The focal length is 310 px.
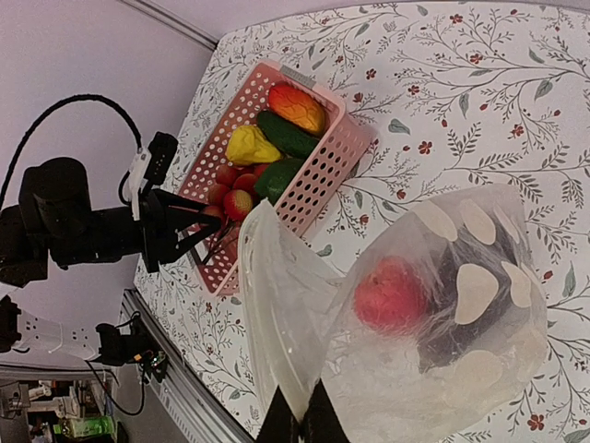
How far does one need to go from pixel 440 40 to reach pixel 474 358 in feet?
1.201

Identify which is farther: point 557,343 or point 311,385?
point 557,343

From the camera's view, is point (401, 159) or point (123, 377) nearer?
point (401, 159)

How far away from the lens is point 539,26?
0.244 meters

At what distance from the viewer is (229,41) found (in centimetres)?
67.8

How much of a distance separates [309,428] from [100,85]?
0.802 meters

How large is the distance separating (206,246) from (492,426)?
0.425 m

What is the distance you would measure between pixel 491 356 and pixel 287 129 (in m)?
0.352

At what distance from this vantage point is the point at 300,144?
1.290ft

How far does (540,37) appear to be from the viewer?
243mm

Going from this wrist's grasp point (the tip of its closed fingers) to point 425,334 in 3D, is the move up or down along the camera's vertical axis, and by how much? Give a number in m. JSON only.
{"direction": "down", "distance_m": 0.041}

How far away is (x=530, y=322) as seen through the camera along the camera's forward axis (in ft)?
0.664

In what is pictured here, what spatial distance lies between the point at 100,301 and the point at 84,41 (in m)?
0.683

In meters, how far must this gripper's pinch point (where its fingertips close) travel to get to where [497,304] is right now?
0.206

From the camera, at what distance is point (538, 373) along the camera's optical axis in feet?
0.676

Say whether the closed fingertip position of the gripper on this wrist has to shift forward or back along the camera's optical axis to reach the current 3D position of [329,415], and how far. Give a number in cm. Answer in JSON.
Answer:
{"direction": "back", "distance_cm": 2.8}

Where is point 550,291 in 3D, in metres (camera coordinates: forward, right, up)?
(0.218, 0.233, -0.065)

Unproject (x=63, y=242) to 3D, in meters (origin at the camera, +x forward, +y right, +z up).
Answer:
(0.262, -0.240, -0.023)

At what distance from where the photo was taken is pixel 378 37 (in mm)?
394

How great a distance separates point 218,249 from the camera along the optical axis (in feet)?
1.439

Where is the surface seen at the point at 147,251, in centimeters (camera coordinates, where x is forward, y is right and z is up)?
(30.9, -16.0, -3.3)

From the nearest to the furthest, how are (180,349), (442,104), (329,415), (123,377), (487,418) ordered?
(329,415), (487,418), (442,104), (180,349), (123,377)

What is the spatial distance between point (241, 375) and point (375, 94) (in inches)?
17.67

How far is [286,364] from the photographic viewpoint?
0.268 feet

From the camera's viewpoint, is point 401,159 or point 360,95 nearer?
point 401,159

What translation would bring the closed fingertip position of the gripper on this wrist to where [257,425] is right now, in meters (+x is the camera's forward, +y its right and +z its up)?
(0.308, -0.060, -0.257)

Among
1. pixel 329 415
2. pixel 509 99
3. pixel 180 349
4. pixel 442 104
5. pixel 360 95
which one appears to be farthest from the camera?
pixel 180 349
